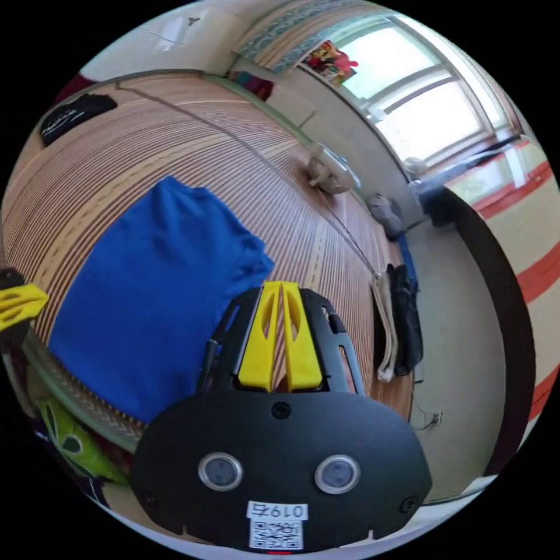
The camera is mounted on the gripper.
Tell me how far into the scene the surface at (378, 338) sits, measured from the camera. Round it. 57 centimeters.
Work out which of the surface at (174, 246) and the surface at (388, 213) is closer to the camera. The surface at (174, 246).
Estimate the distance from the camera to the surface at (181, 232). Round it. 24 centimeters.
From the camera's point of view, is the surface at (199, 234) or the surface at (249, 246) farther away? The surface at (249, 246).
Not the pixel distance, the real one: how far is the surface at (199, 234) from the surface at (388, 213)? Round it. 191 centimeters.
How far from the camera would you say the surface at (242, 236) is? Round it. 31 centimeters.
